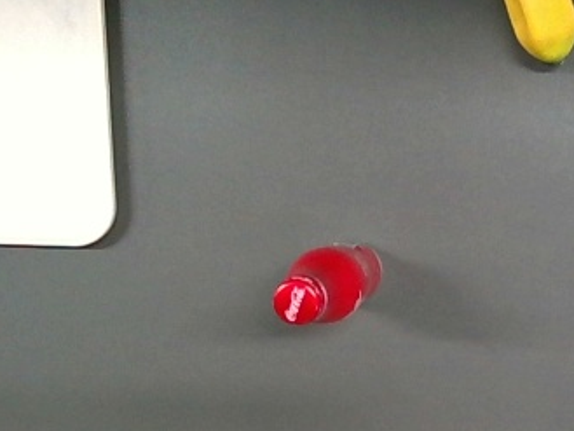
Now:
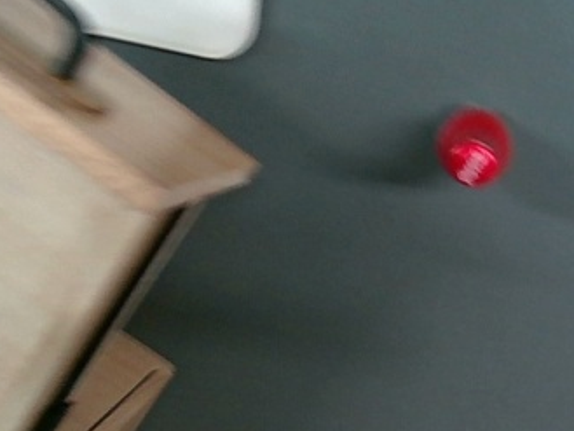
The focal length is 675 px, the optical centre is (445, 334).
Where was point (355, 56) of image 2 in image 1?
[220, 219]
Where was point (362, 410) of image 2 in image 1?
out of view
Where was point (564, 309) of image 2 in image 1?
out of view
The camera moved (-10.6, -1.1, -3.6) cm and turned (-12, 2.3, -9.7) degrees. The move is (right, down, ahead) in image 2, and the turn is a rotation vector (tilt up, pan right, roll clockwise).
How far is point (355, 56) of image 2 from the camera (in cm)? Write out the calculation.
Same point in image 1: (220, 219)
Lens distortion: small
Corrected for the turn = (220, 219) rotated by (12, -2.3, 9.7) degrees = (210, 21)
Disparity in x = 210 - 355 = -145 px
Pixels from centre = 210 - 445 = -235 px
Depth = (focal length · move right - pixels from centre · move ahead) / disparity = (675 · (-10.6) - (-235) · (-3.6)) / (-145) = (-7155 - 846) / (-145) = -8001 / (-145) = 55.2 cm
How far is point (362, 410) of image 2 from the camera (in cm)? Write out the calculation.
Same point in image 1: out of view, so can't triangulate
Estimated depth ≈ 67.9 cm
